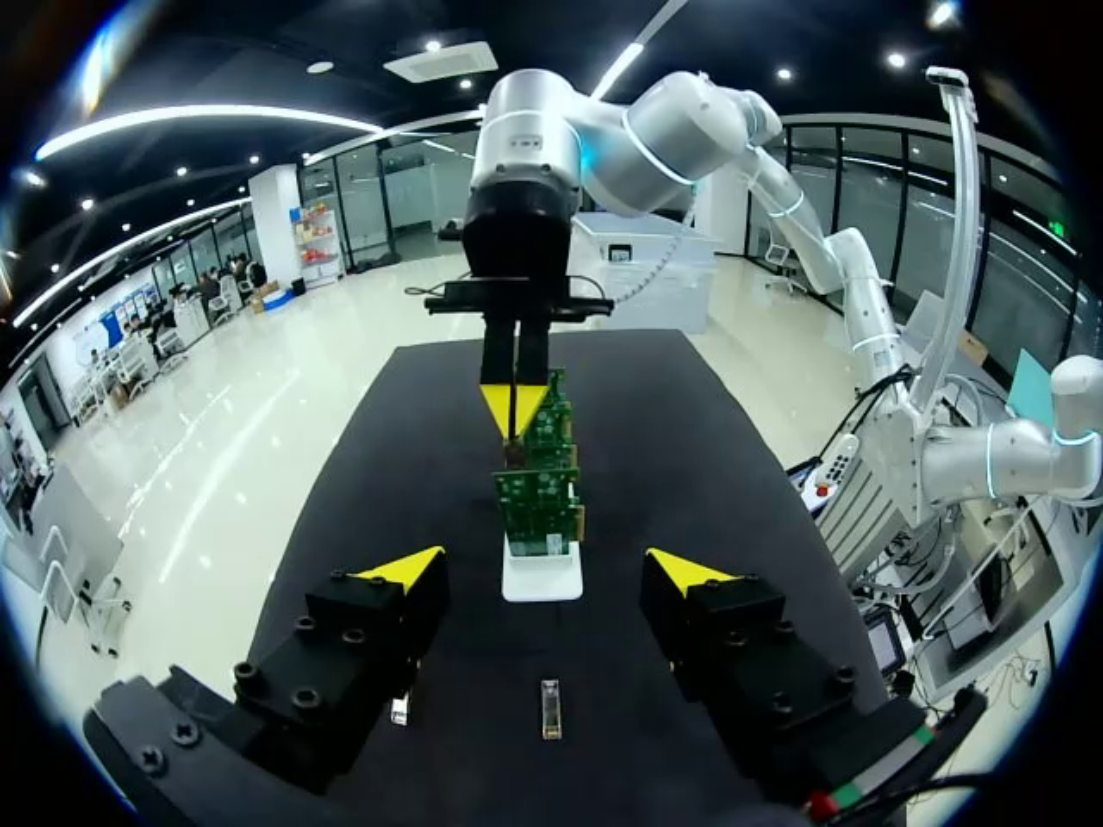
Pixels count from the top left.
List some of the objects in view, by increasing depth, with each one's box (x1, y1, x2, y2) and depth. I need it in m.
small metal module: [539, 679, 562, 741], 0.233 m
white office chair: [765, 224, 808, 296], 3.834 m
display shelf: [291, 208, 345, 288], 4.342 m

